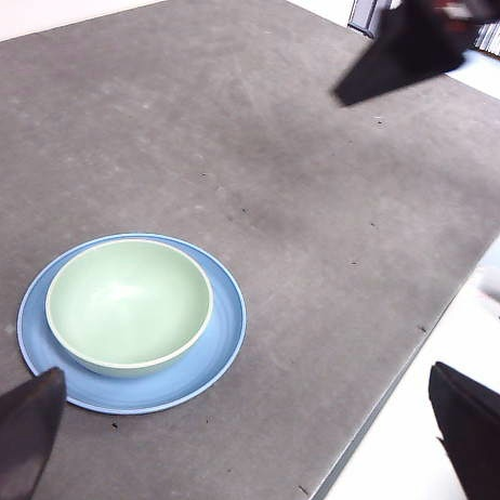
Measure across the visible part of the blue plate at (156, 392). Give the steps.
Actual size ≈ 20.6 cm
Edge pixels: (17, 324), (245, 324)
Apparent size = 245 - 17 = 228 px
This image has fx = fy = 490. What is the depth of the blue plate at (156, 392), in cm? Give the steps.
Depth = focal length · actual size / apparent size = 490 · 20.6 / 228 = 44.3 cm
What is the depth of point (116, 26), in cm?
90.0
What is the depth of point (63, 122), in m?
0.67
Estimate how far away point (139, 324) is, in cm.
46.7
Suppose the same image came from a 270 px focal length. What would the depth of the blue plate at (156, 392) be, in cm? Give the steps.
Depth = focal length · actual size / apparent size = 270 · 20.6 / 228 = 24.4 cm
